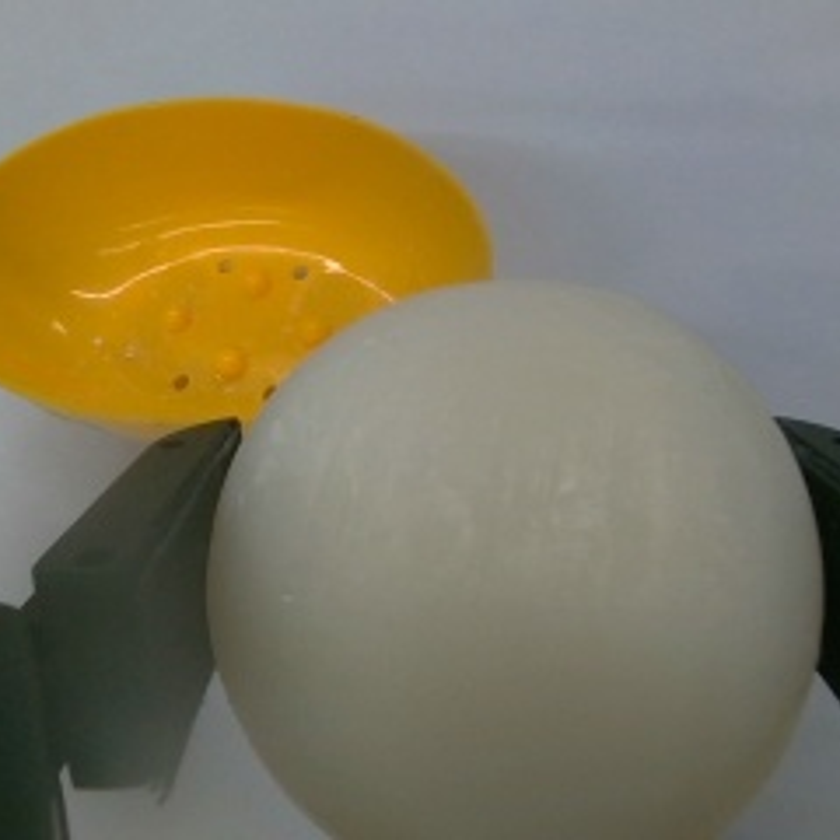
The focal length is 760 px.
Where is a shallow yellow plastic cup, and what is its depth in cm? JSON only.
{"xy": [201, 229], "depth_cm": 18.8}
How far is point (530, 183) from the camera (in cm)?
20.8
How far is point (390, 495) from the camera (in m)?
0.07
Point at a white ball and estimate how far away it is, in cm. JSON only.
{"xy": [512, 579], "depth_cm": 6.4}
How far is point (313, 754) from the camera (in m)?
0.07
